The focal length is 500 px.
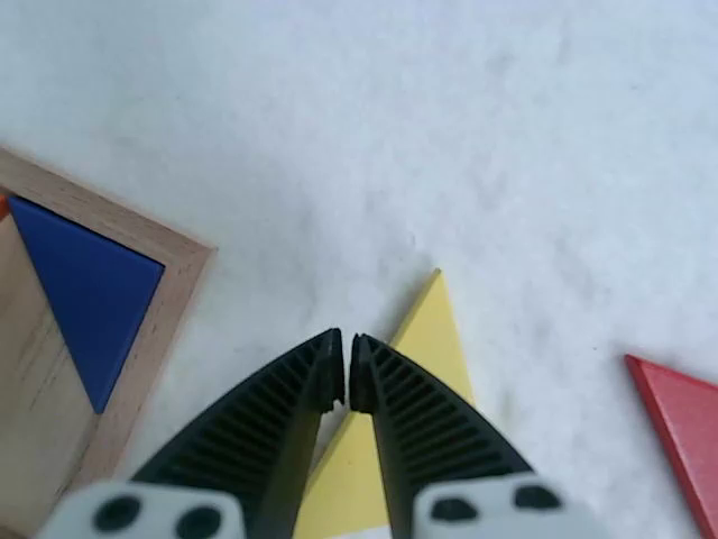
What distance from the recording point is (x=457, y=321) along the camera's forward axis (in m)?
0.148

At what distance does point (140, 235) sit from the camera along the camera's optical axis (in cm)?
14.7

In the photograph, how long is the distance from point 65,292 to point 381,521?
116mm

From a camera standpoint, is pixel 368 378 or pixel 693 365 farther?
pixel 693 365

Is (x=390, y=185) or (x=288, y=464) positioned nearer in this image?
(x=288, y=464)

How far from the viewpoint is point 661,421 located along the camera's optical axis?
0.144 m

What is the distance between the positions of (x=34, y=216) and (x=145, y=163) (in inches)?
1.43

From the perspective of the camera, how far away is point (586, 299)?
14.5 cm

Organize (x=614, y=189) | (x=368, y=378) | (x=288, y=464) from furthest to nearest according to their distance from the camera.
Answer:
(x=614, y=189), (x=368, y=378), (x=288, y=464)

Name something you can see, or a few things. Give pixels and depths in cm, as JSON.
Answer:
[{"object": "yellow triangle", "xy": [431, 336], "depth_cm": 14.5}]

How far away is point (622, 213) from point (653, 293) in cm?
2.5

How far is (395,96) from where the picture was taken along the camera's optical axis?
0.462 ft

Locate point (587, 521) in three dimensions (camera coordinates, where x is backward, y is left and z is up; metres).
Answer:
(-0.072, -0.031, -0.036)

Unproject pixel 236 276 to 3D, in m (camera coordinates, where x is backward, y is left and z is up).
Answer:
(-0.149, 0.040, -0.002)

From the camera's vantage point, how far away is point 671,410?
0.142 m

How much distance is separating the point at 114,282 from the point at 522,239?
0.389 feet

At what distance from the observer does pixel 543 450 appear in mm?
151

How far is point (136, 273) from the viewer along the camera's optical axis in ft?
0.485
